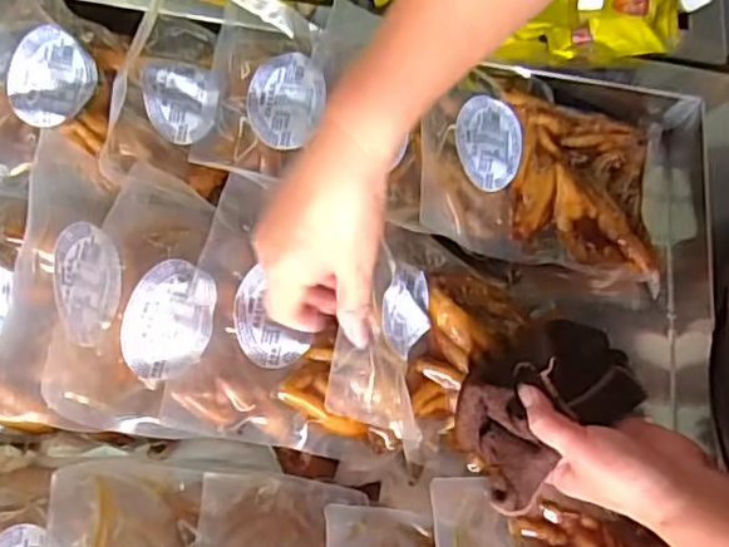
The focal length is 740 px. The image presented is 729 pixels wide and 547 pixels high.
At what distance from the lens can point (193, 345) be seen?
1.585 ft

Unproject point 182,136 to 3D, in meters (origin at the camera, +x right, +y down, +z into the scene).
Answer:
(-0.134, -0.101, 0.544)

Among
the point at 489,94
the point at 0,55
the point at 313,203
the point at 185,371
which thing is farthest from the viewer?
the point at 489,94

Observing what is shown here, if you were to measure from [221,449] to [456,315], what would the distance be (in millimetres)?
187

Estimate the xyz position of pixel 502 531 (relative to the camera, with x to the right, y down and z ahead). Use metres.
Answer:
(0.095, 0.177, 0.507)

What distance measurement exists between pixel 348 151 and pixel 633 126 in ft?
1.316

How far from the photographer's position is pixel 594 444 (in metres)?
0.455

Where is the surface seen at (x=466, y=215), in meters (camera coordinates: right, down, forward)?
(0.079, -0.045, 0.572)

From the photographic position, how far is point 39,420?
1.571 ft

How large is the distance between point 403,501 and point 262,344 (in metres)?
0.188

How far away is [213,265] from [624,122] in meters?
0.406

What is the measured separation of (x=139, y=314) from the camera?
464mm

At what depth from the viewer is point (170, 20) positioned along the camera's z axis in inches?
23.38

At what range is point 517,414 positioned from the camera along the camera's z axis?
0.486 meters

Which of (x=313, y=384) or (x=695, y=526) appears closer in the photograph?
(x=695, y=526)

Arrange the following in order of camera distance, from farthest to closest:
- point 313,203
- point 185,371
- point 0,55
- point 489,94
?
1. point 489,94
2. point 0,55
3. point 185,371
4. point 313,203

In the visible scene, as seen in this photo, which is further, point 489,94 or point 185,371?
point 489,94

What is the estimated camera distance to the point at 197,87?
56.1cm

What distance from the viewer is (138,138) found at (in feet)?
1.729

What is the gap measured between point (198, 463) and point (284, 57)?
0.304m

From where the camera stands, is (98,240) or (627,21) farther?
(627,21)

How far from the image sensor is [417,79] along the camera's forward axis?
0.382 metres

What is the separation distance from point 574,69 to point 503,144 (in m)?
0.110
